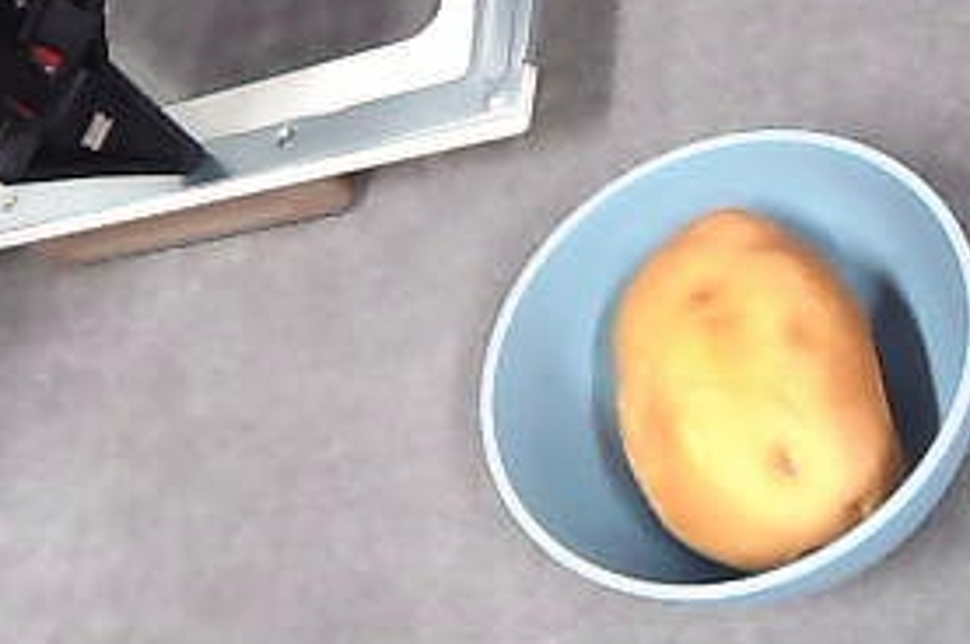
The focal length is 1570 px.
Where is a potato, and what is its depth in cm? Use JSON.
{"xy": [754, 400], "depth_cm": 36.2}
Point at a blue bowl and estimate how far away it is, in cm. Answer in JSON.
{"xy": [863, 208], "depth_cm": 38.7}
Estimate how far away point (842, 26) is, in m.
0.453
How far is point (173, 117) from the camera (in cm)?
53.6
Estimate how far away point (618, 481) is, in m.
0.416
